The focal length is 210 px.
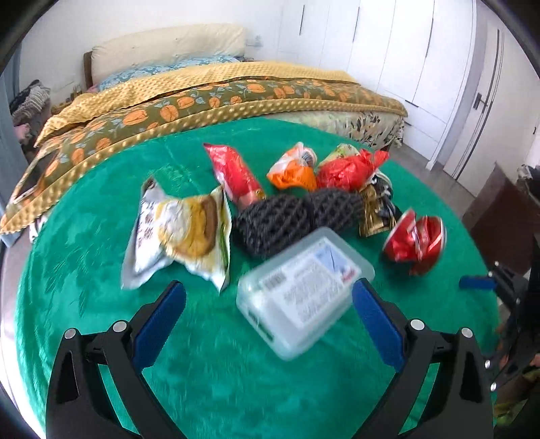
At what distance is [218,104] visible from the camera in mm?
375

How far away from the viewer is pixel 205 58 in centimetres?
138.2

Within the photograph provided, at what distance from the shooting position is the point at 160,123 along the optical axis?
31.0 centimetres

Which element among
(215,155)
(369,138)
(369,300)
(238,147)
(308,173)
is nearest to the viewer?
(369,300)

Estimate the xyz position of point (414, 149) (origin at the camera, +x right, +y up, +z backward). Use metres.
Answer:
(1.414, 0.749, -1.566)

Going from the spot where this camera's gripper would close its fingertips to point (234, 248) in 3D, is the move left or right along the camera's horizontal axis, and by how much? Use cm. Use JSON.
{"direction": "left", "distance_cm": 3.1}

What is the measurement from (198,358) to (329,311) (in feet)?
0.303

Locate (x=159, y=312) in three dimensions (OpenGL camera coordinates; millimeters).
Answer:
(-50, -39, -78)

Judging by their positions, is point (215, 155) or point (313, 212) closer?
point (313, 212)

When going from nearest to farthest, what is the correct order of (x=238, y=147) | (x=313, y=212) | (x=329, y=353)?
1. (x=329, y=353)
2. (x=313, y=212)
3. (x=238, y=147)

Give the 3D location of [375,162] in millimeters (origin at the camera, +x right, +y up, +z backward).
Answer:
(142, 85, -244)

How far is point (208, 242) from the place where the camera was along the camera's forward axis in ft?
0.475

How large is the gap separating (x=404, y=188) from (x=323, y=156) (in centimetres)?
14.9

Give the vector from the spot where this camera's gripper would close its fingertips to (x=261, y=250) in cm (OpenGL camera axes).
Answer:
(-0.6, 1.7, -2.4)

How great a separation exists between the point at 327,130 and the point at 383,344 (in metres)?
0.661

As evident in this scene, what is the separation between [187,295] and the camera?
0.468 feet

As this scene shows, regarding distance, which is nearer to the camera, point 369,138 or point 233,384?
point 233,384

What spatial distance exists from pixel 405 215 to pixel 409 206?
13.0 centimetres

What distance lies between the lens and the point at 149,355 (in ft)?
0.201

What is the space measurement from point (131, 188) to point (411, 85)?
2193 millimetres

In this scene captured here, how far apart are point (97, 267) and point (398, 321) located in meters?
0.229

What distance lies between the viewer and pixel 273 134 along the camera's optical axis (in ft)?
1.135

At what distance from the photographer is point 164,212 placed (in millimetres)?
133

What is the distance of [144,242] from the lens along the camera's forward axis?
130 millimetres

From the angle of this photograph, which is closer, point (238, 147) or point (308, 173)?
point (308, 173)

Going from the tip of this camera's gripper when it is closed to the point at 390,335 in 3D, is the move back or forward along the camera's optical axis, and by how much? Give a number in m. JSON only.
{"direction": "back", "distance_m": 0.065}

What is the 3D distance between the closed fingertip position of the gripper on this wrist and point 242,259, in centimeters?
4.6
